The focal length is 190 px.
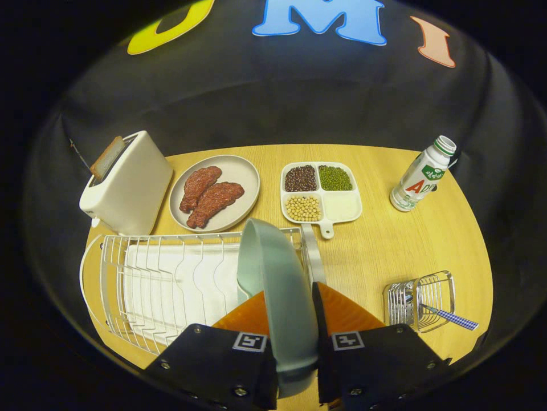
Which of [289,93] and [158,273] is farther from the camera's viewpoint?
[289,93]

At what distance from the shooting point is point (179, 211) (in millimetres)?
352

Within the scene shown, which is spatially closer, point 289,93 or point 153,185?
point 153,185

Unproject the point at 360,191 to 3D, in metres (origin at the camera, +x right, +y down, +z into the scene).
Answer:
(0.181, -0.035, 0.362)

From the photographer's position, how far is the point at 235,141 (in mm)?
547

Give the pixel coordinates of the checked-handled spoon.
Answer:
(447,315)

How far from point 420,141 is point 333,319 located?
2.478 feet

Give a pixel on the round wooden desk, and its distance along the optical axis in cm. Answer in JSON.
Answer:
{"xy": [387, 251], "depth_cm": 28.2}

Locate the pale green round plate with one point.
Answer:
[279, 285]

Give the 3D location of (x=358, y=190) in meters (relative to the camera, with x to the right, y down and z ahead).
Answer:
(0.179, -0.038, 0.365)

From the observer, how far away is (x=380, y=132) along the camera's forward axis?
1.654ft

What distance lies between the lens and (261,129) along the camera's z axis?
1.691 feet

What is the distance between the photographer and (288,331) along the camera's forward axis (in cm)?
6.7

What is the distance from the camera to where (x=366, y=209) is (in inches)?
13.22

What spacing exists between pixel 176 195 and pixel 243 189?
0.502 ft

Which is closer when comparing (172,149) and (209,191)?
(209,191)

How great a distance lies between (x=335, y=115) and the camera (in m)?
0.47

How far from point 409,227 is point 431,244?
0.07 m

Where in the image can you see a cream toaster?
(128, 182)

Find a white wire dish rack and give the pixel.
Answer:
[159,285]

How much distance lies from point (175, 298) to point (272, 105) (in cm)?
55.7

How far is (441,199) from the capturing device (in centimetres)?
32.4

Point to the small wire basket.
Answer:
(427, 297)
